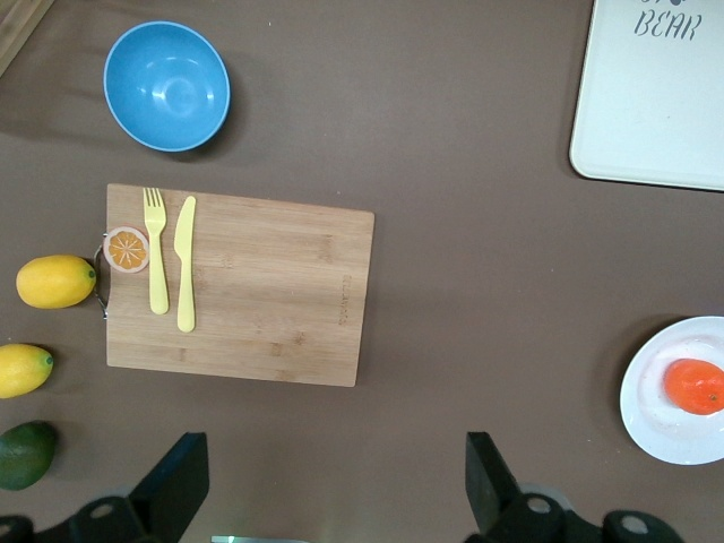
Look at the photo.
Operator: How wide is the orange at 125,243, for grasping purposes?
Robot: 5.6 cm.
